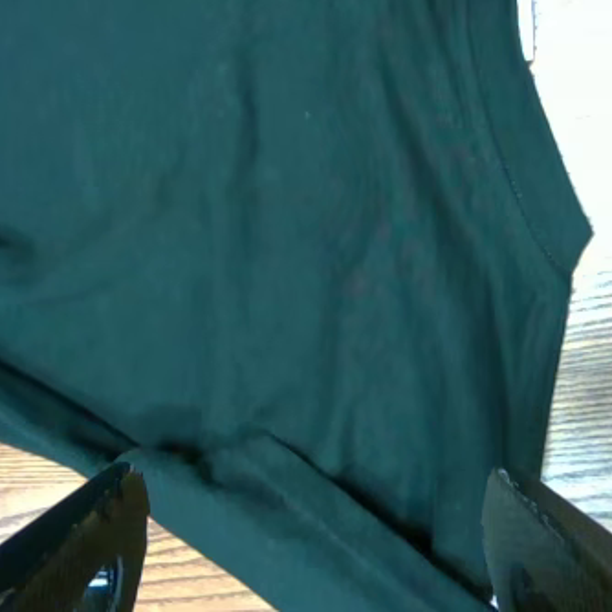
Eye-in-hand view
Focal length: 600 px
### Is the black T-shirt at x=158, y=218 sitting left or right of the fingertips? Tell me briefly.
Looks like left.

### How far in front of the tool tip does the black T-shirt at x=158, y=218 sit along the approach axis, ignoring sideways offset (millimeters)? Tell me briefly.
215 millimetres forward.

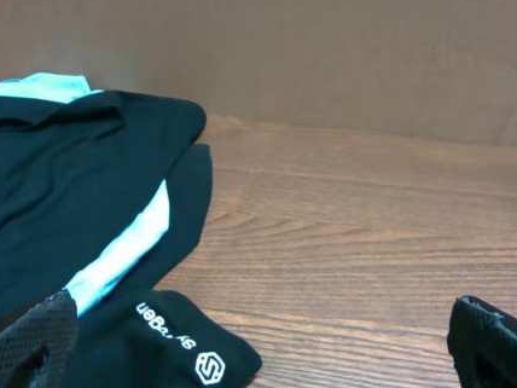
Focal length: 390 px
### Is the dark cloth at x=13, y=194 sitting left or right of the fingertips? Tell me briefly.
Looks like left.

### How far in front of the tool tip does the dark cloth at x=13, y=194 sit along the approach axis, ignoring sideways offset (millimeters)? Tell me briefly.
252 millimetres forward.

